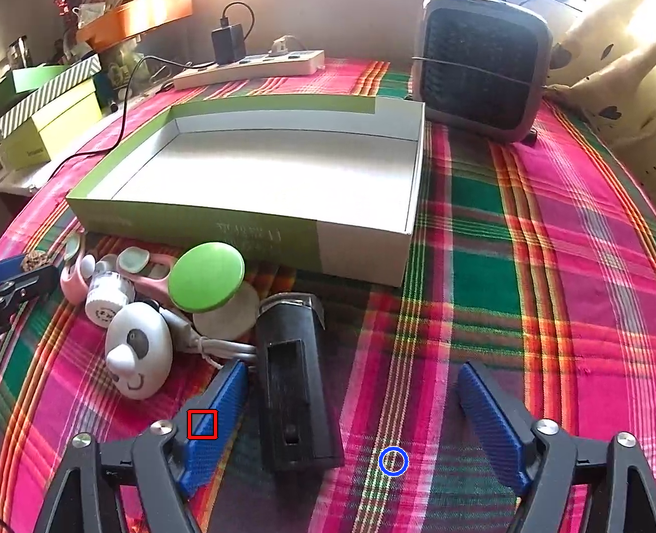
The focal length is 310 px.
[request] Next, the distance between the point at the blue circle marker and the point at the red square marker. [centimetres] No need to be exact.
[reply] 7 centimeters.
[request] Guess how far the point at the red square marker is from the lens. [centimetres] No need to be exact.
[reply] 7 centimeters.
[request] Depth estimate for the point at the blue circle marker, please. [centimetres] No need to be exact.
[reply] 9 centimeters.
